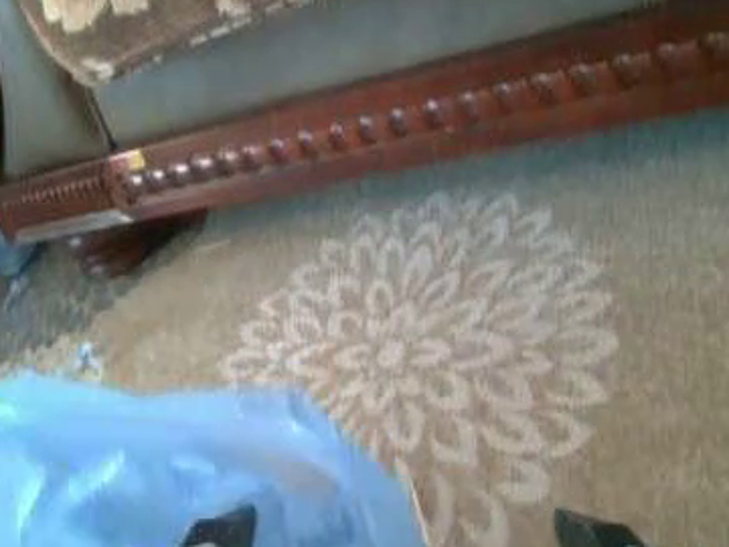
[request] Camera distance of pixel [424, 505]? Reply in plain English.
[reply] Roughly 21.9 inches from the viewpoint.
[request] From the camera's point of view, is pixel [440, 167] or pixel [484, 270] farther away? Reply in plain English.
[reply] Pixel [440, 167] is farther.
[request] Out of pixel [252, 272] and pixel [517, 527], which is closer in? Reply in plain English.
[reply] Pixel [517, 527] is the nearer one.
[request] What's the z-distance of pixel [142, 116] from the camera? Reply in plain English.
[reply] Depth: 33.0 inches.
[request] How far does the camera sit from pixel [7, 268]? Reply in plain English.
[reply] The camera is 45.3 inches from pixel [7, 268].
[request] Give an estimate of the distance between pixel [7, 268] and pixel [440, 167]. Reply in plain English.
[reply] It comes to 30.7 inches.
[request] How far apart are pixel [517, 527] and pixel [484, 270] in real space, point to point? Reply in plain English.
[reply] Somewhere around 10.1 inches.
